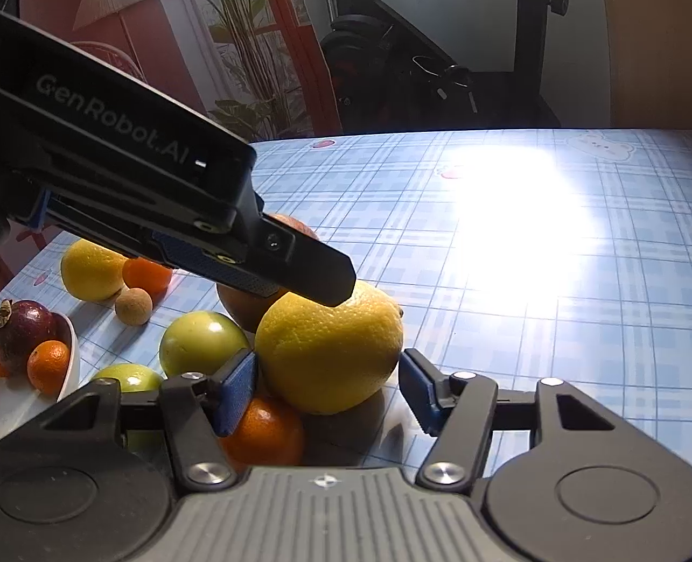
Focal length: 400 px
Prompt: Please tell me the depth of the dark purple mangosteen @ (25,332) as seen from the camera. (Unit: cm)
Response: 21.6

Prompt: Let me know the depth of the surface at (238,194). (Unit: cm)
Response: 7.9

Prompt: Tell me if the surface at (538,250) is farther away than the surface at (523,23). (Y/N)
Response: N

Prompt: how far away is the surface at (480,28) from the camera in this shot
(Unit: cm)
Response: 96.1

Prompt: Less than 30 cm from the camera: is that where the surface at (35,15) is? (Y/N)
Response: N

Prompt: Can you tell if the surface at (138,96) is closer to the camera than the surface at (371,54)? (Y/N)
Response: Y

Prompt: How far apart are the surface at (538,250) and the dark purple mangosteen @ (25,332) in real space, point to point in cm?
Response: 34.3

